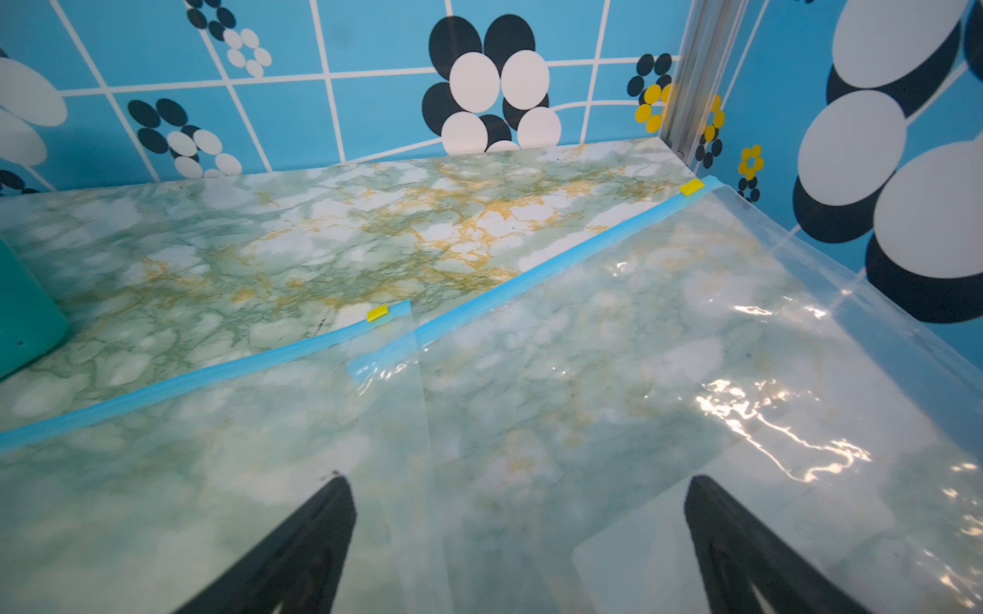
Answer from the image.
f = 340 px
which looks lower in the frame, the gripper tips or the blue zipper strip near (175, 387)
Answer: the gripper tips
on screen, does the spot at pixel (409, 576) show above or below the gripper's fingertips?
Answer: below
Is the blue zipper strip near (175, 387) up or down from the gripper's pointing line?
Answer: down
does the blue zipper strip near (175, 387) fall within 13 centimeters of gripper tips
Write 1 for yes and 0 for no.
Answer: 0
